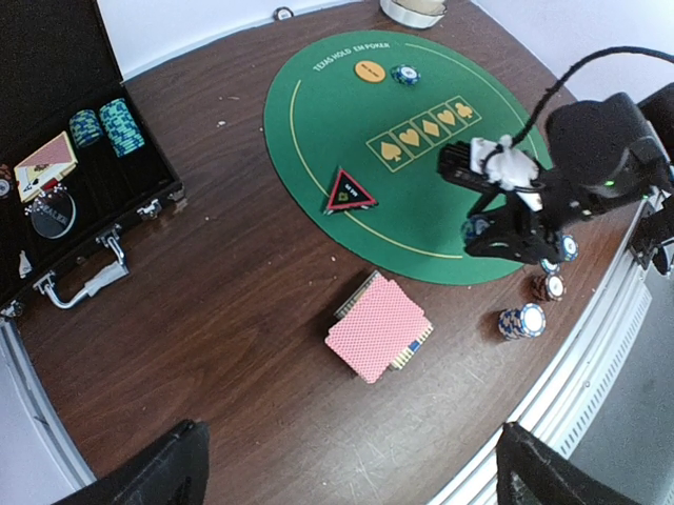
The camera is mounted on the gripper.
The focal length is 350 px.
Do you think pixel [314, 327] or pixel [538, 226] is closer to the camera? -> pixel [538, 226]
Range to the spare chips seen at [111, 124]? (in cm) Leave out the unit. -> 35.4
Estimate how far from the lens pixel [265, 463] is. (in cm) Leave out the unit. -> 31.4
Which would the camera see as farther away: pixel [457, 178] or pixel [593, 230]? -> pixel [593, 230]
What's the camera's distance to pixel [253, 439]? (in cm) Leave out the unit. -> 31.9
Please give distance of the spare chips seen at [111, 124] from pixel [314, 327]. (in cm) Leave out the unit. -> 35.5
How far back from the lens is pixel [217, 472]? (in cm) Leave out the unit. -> 29.9
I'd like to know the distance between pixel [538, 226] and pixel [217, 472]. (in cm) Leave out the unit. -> 38.7
